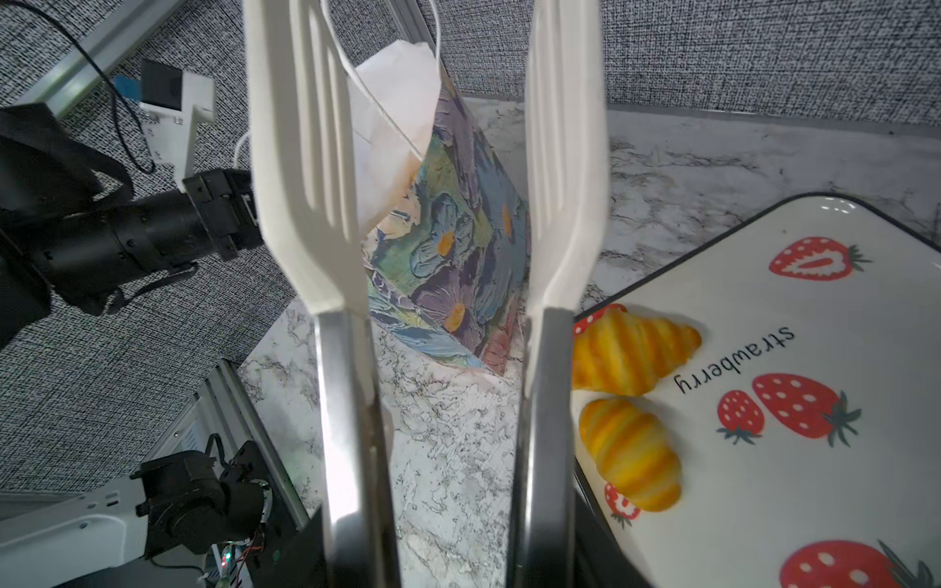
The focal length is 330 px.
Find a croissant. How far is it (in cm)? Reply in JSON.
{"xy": [629, 350], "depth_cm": 31.0}
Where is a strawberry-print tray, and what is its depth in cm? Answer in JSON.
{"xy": [799, 409], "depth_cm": 27.7}
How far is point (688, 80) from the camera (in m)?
0.467
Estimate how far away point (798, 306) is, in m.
0.308
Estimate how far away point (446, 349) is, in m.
0.334
